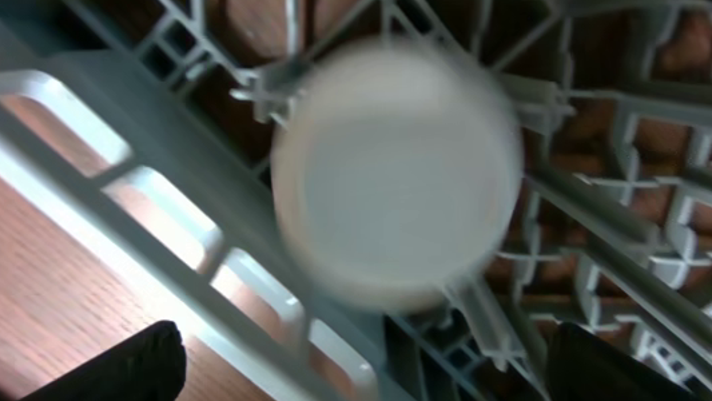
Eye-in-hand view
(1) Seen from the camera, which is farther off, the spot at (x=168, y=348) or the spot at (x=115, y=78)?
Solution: The spot at (x=115, y=78).
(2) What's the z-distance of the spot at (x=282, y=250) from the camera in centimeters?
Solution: Around 16.9cm.
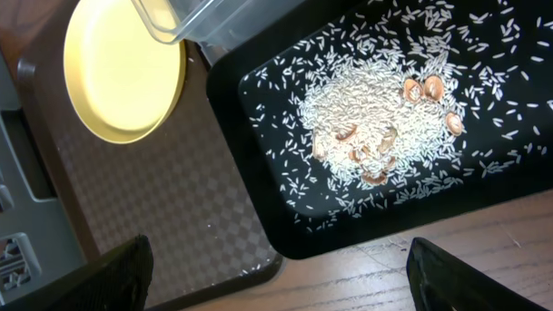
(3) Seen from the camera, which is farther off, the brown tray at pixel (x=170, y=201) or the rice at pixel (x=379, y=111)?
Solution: The brown tray.
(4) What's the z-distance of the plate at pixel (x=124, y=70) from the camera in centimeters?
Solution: Around 35.0cm.
